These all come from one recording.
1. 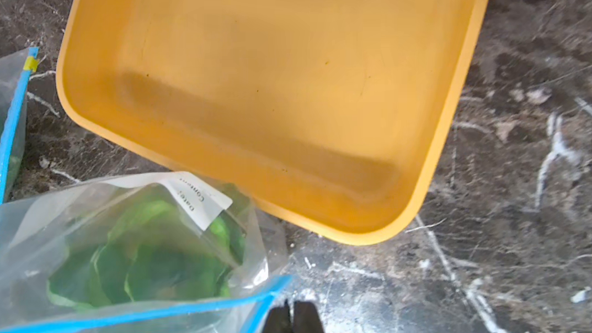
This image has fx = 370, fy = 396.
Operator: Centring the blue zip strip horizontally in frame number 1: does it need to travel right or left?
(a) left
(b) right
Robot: (b)
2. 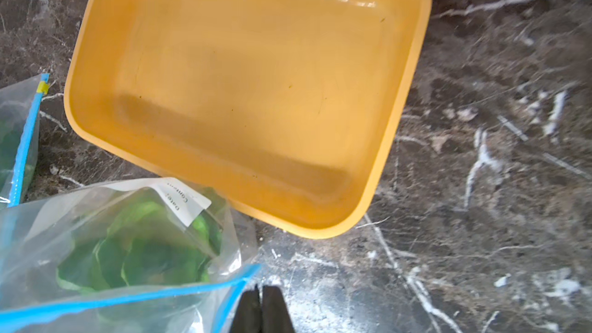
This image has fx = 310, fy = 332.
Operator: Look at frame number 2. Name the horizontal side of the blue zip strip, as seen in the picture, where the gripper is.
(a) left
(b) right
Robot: (b)
